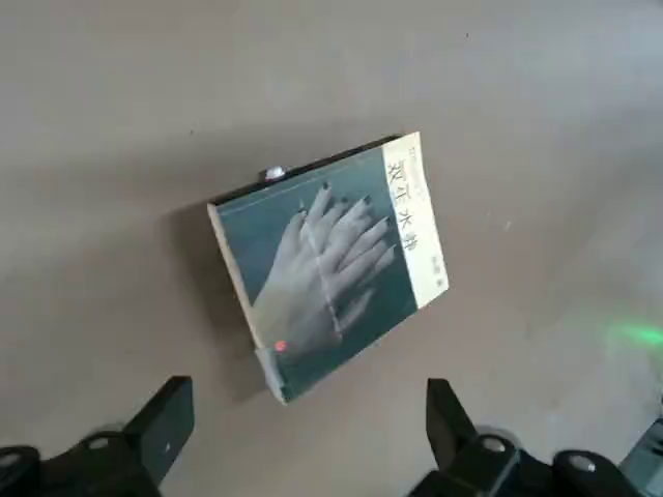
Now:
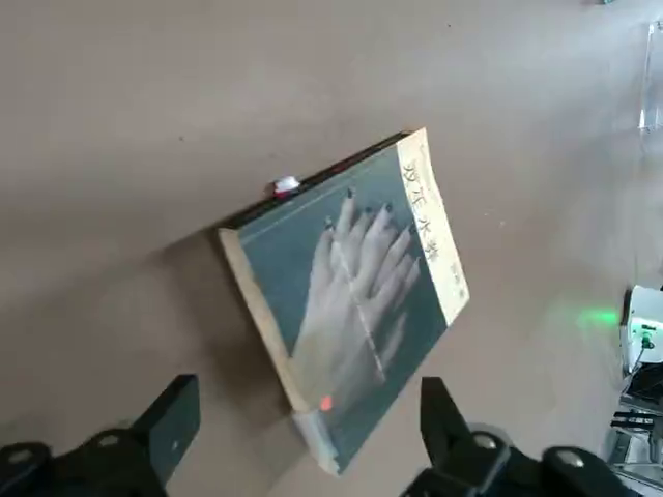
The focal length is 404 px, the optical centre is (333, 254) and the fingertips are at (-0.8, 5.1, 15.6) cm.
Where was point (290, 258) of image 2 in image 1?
[263, 232]
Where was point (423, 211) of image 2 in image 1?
[405, 206]
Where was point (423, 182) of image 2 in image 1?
[409, 180]
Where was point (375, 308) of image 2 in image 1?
[339, 281]
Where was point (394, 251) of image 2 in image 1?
[366, 236]
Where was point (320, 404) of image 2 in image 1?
[275, 345]
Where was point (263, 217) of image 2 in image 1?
[242, 198]
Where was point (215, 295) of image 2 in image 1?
[207, 254]
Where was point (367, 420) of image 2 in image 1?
[320, 367]
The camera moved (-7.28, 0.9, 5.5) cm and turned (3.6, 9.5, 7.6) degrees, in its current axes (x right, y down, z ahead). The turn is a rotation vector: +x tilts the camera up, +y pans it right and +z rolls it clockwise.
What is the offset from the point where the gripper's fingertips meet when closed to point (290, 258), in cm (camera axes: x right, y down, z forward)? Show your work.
In image 1: (263, 232)
Lens distortion: small
Without the rotation = (263, 232) rotated by (-3.6, -9.5, -7.6) degrees = (191, 271)
Shift in x = 191 − 290 = -99 px
Pixels from centre = 191 − 333 = -142 px
Depth = (focal length × move right − pixels from centre × move ahead) ÷ shift = (404 × (-7.28) − (-142) × 5.5) ÷ (-99) = (-2941.12 − (-781)) ÷ (-99) = -2160.12 ÷ (-99) = 21.8 cm
Right of the camera = (x − centre x) × depth ÷ focal length = (290 − 333) × 21.8 ÷ 404 = -2.3 cm
Down from the camera = (y − centre y) × depth ÷ focal length = (258 − 254) × 21.8 ÷ 404 = 0.2 cm
From the fingertips = (right, down, depth) − fingertips = (-2.3, 0.2, 21.8) − (-0.8, 5.1, 15.6) = (-1.5, -4.9, 6.2) cm
Is that point where the fingertips would close? no
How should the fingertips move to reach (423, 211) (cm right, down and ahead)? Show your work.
In image 1: (405, 206)
Lens distortion: small
Without the rotation = (405, 206) rotated by (-3.6, -9.5, -7.6) degrees = (332, 228)
Shift in x = 332 − 423 = -91 px
Pixels from centre = 332 − 333 = -1 px
Depth = (focal length × move right − pixels from centre × move ahead) ÷ shift = (404 × (-7.28) − (-1) × 5.5) ÷ (-91) = (-2941.12 − (-5.5)) ÷ (-91) = -2935.62 ÷ (-91) = 32.3 cm
Right of the camera = (x − centre x) × depth ÷ focal length = (423 − 333) × 32.3 ÷ 404 = 7.2 cm
Down from the camera = (y − centre y) × depth ÷ focal length = (211 − 254) × 32.3 ÷ 404 = -3.4 cm
From the fingertips = (right, down, depth) − fingertips = (7.2, -3.4, 32.3) − (-0.8, 5.1, 15.6) = (8.0, -8.5, 16.7) cm
Is that point where the fingertips would close? no
